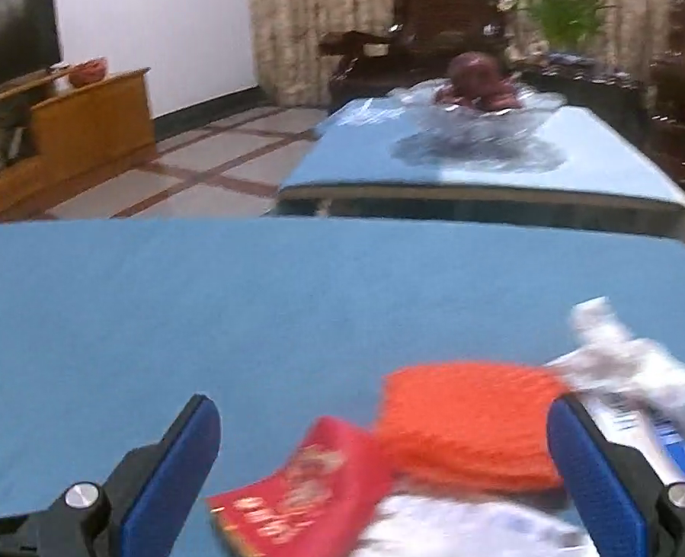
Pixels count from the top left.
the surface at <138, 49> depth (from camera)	109.3 in
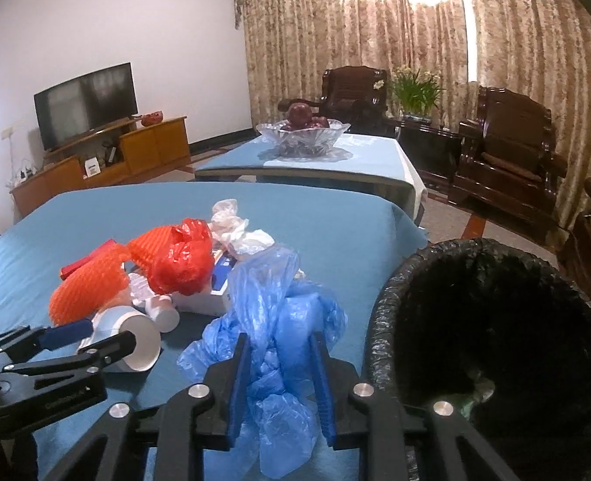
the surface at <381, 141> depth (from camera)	37.6 in
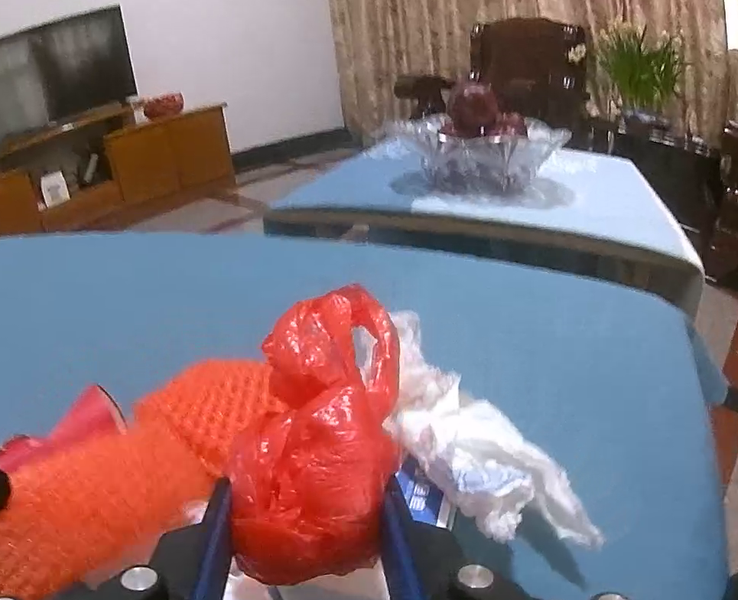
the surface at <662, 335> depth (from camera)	12.4 in
